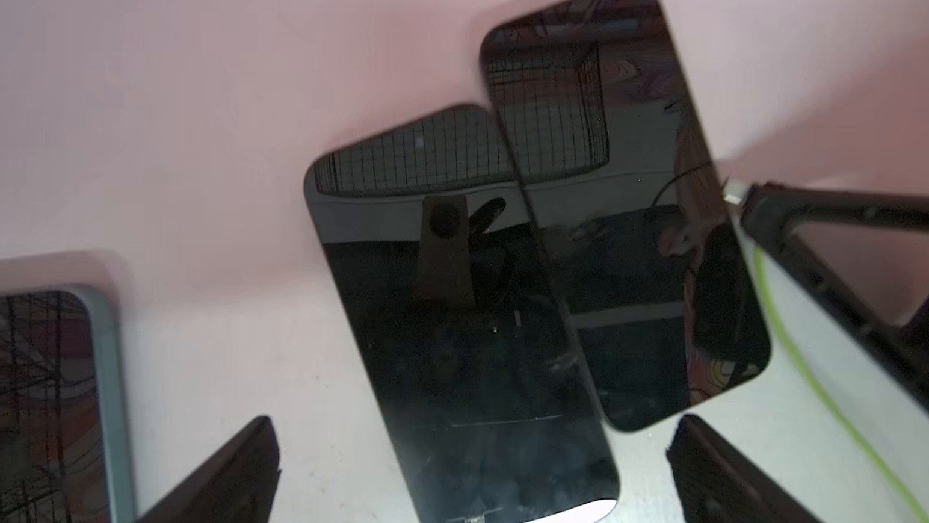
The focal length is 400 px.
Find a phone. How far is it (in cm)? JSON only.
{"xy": [472, 361], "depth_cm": 14.3}
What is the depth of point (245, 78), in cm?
14.4
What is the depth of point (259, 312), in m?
0.142
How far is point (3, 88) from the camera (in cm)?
13.7
